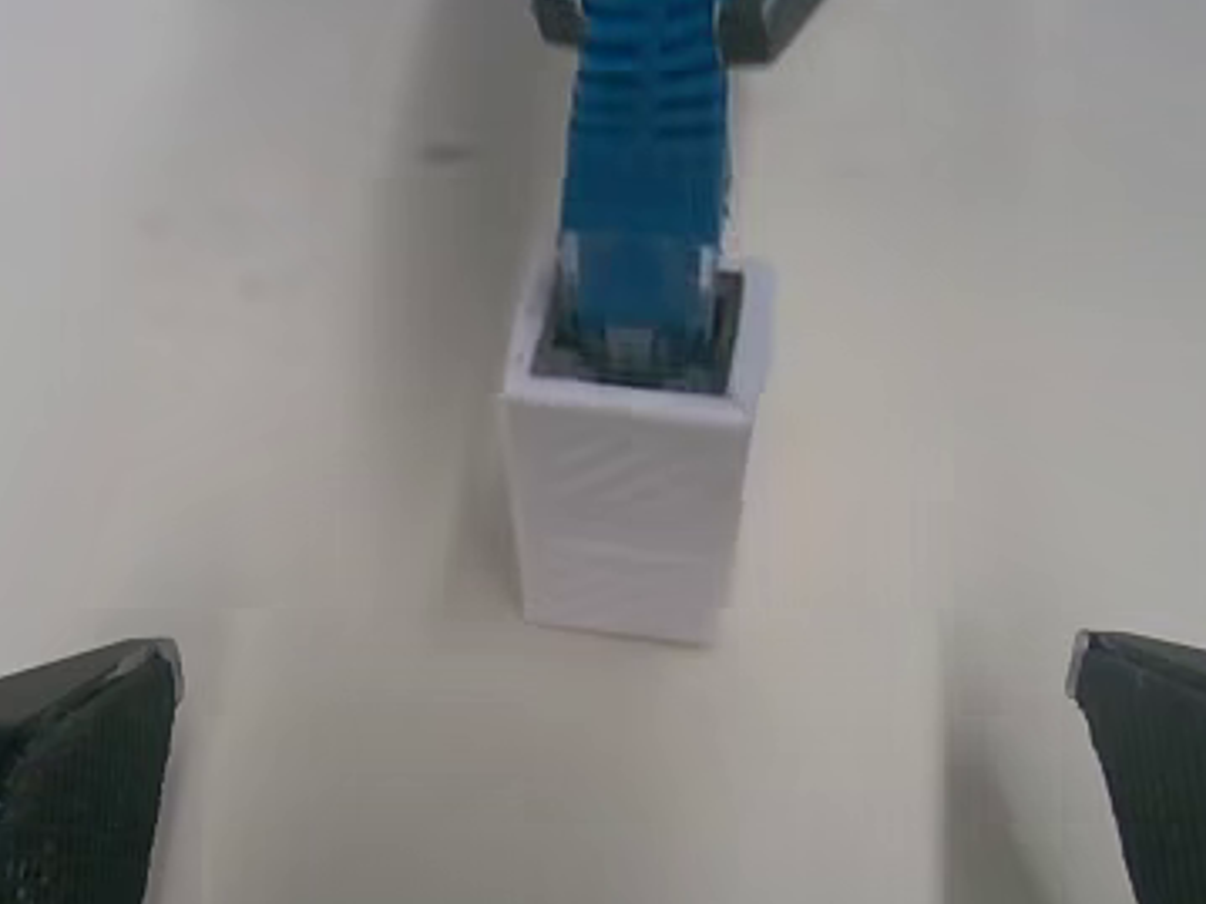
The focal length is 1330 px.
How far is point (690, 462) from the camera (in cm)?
10.2
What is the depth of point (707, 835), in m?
0.12
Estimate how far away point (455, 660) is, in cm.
12.9
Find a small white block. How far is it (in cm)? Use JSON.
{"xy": [626, 478], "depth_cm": 10.5}
